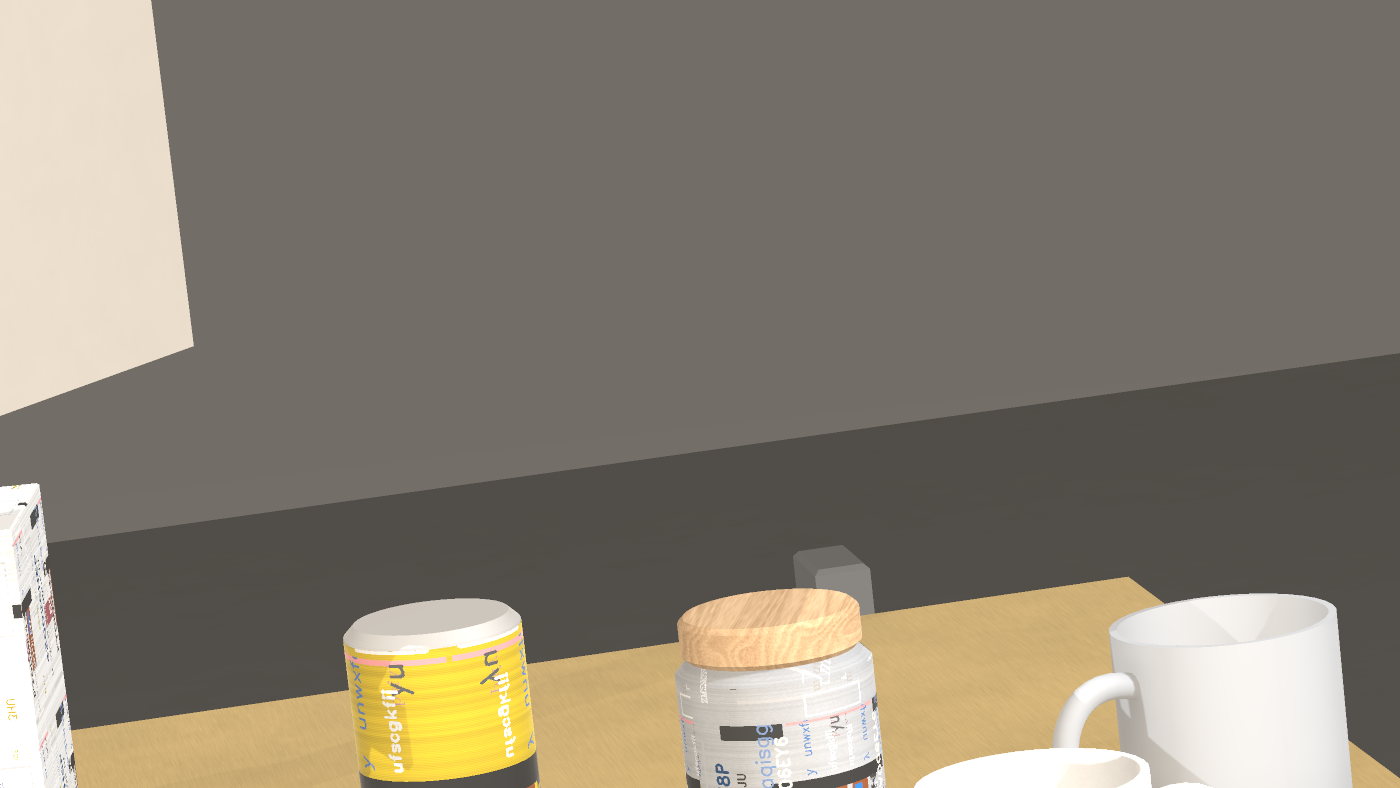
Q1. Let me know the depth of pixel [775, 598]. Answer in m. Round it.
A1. Maybe 2.2 m.

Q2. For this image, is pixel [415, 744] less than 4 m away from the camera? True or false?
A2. True.

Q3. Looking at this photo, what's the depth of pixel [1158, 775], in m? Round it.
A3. Its depth is about 2.3 m.

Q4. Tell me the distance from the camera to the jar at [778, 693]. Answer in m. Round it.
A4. Around 2.2 m.

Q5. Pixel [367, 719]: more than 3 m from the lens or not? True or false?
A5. False.

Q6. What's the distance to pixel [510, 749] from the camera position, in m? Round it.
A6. I'd estimate 2.3 m.

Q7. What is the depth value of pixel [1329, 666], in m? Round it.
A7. Approximately 2.3 m.

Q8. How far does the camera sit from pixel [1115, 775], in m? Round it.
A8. Roughly 2.1 m.

